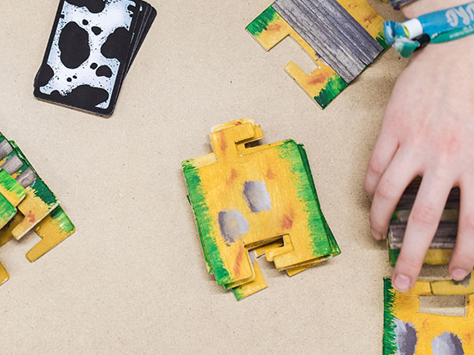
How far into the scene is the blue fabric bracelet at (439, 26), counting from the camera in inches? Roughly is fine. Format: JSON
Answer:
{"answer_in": 29}
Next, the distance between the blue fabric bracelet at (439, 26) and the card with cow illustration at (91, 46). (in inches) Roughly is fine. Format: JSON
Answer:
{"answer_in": 10}
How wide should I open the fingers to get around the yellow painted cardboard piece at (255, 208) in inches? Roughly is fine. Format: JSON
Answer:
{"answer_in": 3}
